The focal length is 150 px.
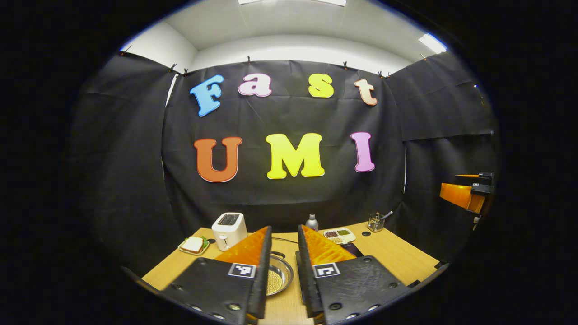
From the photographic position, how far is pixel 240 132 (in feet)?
2.43

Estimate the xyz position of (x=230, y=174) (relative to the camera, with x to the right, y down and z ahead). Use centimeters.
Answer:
(-31.1, 5.7, 73.5)

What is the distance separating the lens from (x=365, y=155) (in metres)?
0.80

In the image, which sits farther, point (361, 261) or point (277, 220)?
point (277, 220)

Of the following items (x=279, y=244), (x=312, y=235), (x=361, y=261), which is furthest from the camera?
(x=279, y=244)

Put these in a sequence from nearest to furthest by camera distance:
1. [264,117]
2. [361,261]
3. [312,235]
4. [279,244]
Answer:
[361,261] < [312,235] < [279,244] < [264,117]

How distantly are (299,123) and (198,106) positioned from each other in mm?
645

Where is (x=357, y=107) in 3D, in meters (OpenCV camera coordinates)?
(0.452, -0.428, 0.803)

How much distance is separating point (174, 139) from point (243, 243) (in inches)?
36.64

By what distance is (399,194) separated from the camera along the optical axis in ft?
2.54

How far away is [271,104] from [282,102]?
0.07 metres

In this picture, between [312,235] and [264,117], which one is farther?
[264,117]

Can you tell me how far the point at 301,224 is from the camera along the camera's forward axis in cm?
77.7

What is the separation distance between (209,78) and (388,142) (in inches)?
51.59

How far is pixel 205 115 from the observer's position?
71.4cm

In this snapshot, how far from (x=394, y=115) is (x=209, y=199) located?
4.571ft

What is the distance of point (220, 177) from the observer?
729 mm

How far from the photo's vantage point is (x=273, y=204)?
0.76 m

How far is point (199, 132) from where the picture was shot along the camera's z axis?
0.71 meters

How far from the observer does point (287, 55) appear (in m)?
0.81

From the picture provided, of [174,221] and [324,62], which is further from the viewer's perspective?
[324,62]

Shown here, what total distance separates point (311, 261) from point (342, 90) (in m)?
1.04

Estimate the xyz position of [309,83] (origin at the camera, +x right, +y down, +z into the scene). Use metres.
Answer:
(0.134, -0.586, 0.782)
